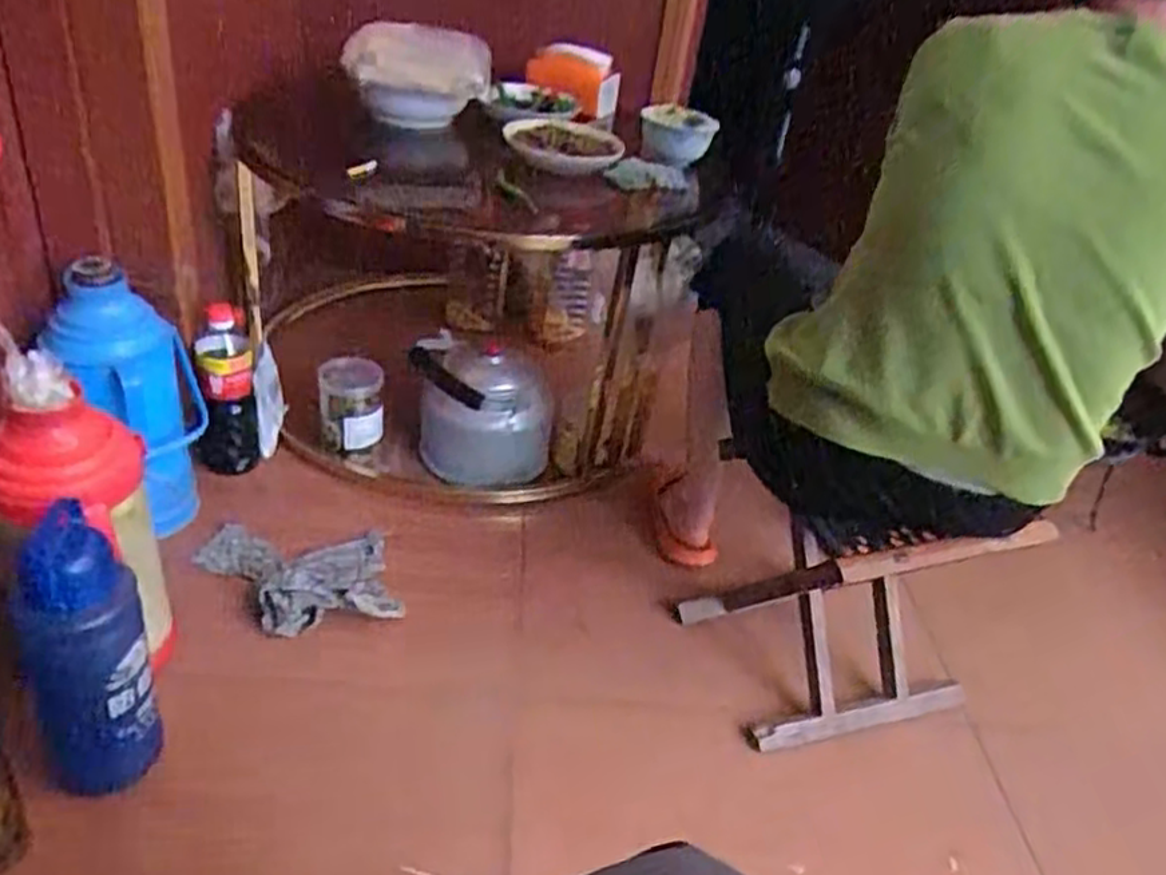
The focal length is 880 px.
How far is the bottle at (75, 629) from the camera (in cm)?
85.6
